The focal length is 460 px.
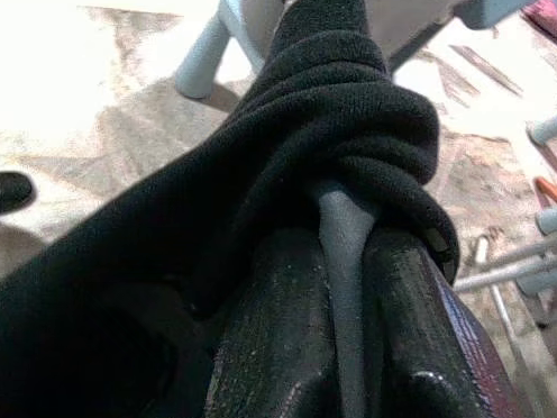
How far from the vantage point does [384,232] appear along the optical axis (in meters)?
0.077

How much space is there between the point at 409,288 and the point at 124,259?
0.184 ft

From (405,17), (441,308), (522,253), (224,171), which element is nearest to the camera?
(441,308)

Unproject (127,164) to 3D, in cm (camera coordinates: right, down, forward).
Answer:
(-28.9, -8.5, 88.7)

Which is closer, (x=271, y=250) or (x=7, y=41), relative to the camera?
(x=271, y=250)

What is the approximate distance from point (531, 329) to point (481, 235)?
27.1cm

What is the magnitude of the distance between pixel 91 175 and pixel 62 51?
0.905ft

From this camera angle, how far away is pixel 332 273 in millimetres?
74

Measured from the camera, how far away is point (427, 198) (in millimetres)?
80

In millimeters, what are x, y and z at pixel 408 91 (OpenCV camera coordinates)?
(25, -22, 85)

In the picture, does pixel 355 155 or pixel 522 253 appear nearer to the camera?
pixel 355 155

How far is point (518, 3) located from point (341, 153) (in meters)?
0.742

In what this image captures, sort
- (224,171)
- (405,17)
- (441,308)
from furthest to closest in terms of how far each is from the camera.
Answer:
(405,17), (224,171), (441,308)

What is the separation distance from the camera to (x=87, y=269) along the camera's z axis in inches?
3.59

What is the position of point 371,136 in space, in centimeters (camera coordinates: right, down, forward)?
(1.7, -1.3, 8.3)

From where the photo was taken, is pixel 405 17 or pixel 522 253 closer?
pixel 405 17

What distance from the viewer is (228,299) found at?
8.6cm

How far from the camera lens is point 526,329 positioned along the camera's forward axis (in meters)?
1.156

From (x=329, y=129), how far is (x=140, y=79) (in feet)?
3.173

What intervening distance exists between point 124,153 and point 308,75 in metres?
0.857

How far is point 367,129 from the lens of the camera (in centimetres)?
8.3

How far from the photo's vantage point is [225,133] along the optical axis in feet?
0.286

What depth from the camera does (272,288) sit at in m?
0.066
